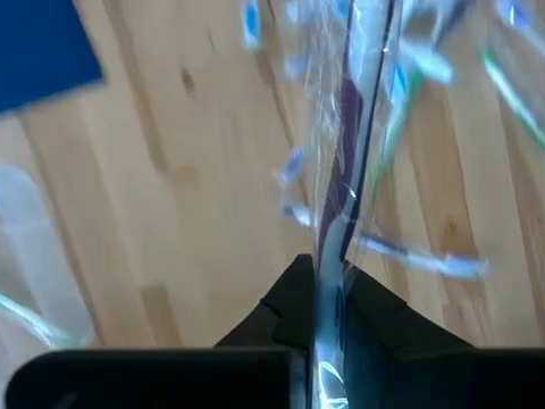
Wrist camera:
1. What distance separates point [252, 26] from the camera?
That's 0.305 metres.
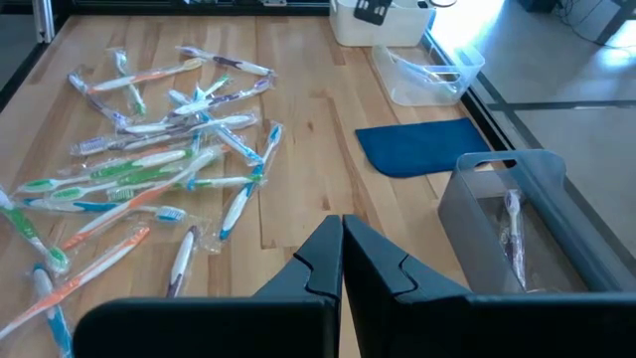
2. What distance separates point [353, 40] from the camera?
That's 0.651 metres.
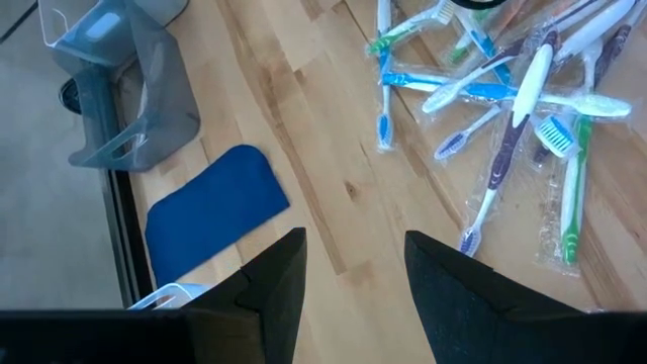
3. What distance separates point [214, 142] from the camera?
That's 0.398 metres.
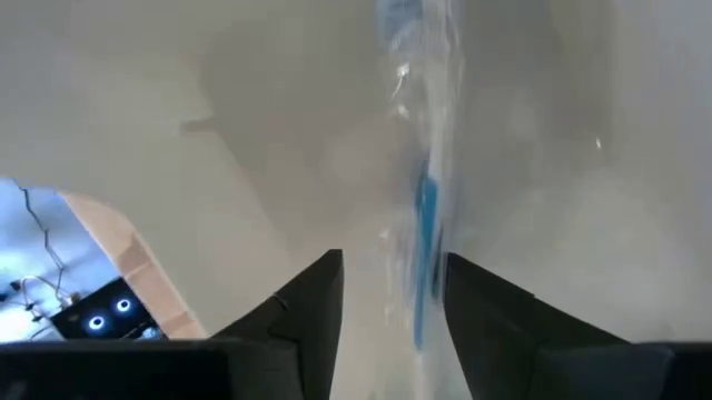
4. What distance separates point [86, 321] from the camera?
That's 1.503 metres.
